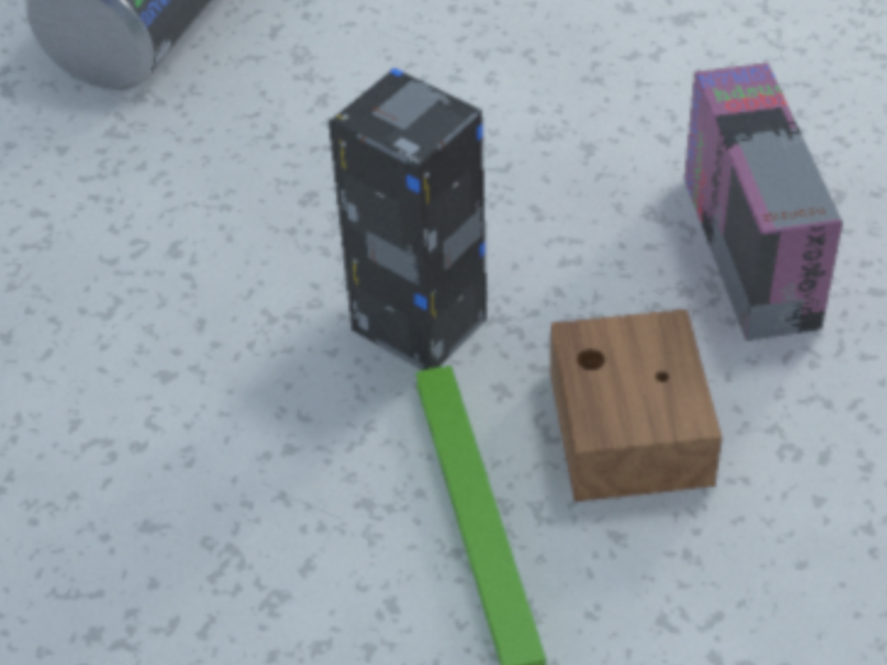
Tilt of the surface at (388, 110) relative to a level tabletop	0 deg
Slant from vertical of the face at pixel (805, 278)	0 deg
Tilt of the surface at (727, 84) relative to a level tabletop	0 deg
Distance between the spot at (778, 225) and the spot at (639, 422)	4 inches
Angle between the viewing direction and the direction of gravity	42 deg
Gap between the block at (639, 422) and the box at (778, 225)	1 inch
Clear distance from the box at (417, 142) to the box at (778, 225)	4 inches
